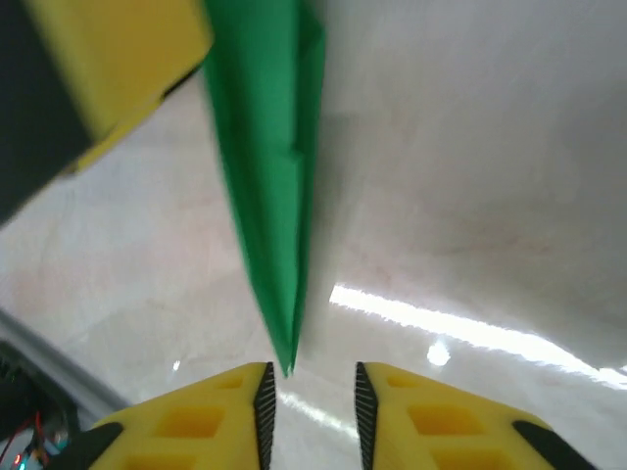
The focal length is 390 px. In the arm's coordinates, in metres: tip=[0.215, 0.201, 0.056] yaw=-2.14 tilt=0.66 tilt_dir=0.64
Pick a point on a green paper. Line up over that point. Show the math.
Green paper: at (265, 64)
Going straight down, the gripper lands at: (399, 309)
Offset right in the picture ≈ -0.051 m
Offset up in the picture ≈ 0.084 m
Picture right, in the arm's axes = (cos(yaw), sin(yaw)) = (cos(-2.14), sin(-2.14)) = (-0.539, -0.842)
Picture up, in the arm's axes = (-sin(yaw), cos(yaw)) = (0.842, -0.539)
Move = offset right * picture right + offset up * picture up = -0.051 * (-0.539, -0.842) + 0.084 * (0.842, -0.539) = (0.098, -0.002) m
New position = tip + move = (0.215, 0.201) + (0.098, -0.002) = (0.313, 0.199) m
Distance to move = sqrt(0.098^2 + (-0.002)^2) = 0.098 m
Lined up to begin with (within 0.02 m)? 0.098 >= 0.02, so no
